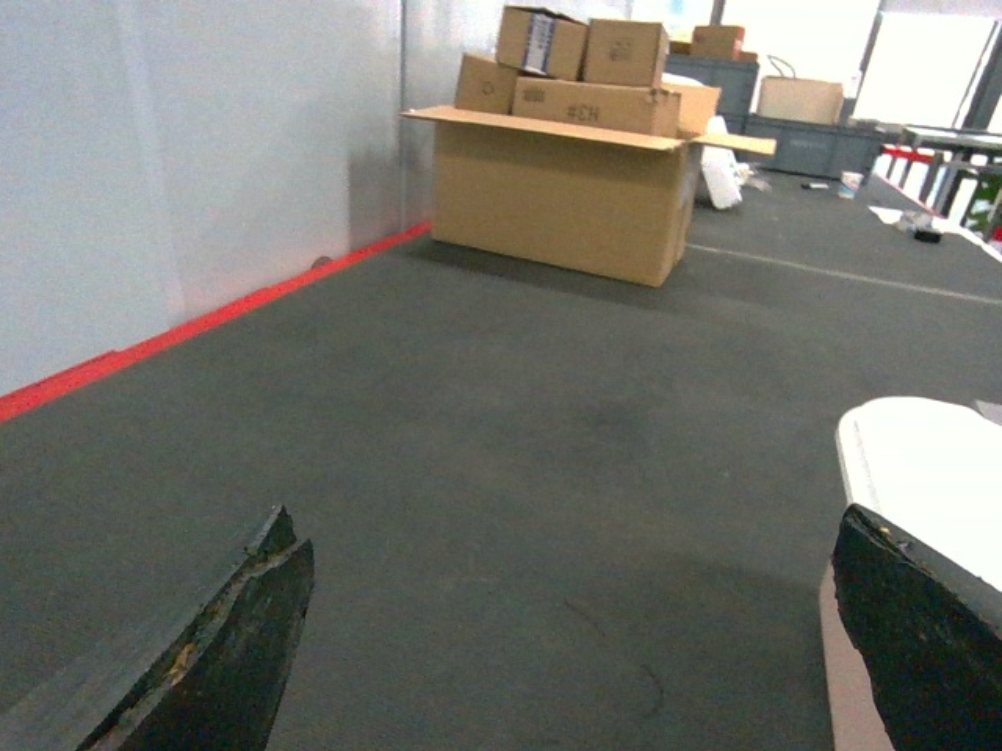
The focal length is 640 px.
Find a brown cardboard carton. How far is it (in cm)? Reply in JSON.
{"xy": [628, 50], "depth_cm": 105.2}
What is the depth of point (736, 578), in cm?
48.3
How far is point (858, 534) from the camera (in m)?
0.095
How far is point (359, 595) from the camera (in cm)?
43.9
